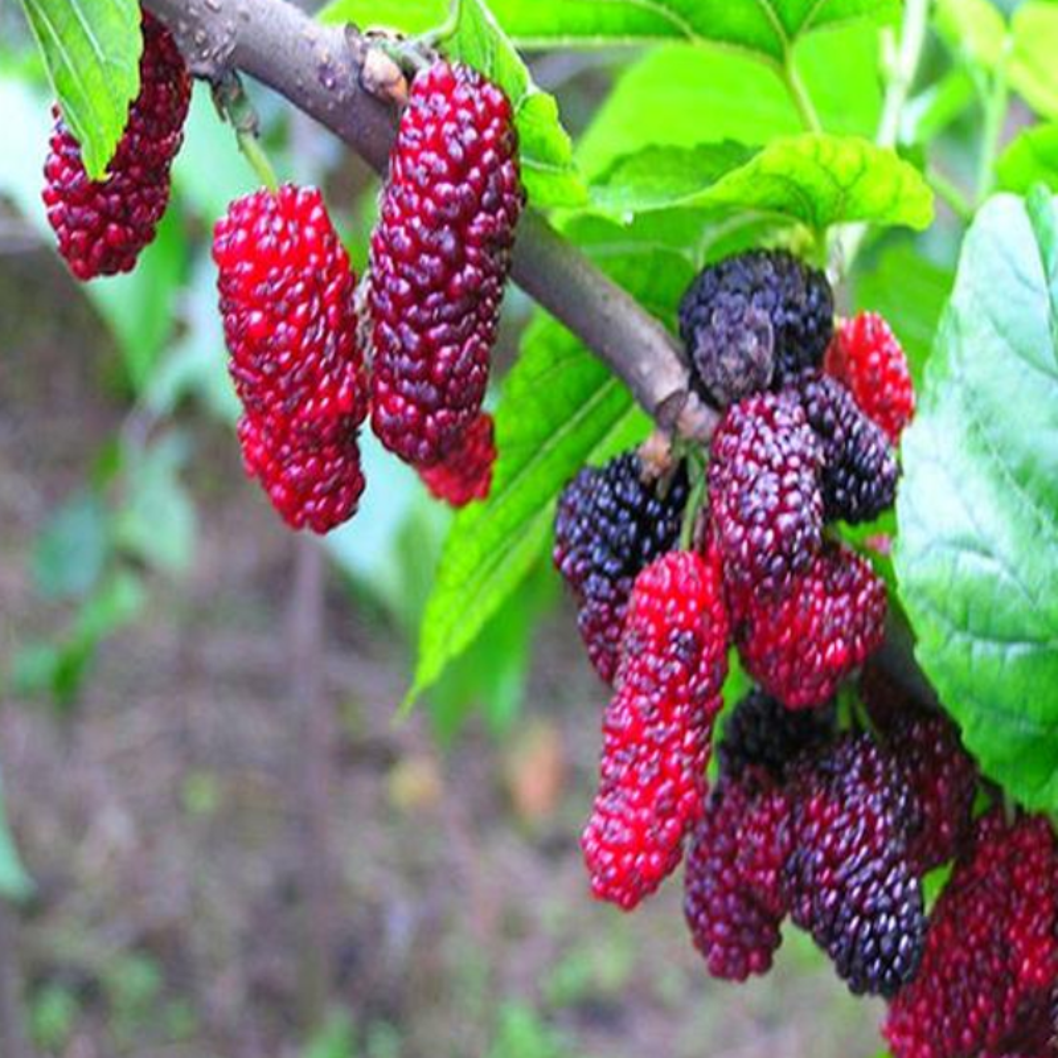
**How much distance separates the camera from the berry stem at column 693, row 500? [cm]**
The berry stem at column 693, row 500 sits about 25.3 centimetres away.

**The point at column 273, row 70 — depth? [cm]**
That's 23.2 centimetres.

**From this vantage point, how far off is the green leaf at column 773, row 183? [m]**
That's 0.253 metres.

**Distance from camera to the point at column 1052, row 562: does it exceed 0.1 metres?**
yes

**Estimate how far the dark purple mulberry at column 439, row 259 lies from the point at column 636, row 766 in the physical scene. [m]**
Approximately 0.048 metres.

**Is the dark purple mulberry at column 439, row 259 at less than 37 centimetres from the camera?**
yes

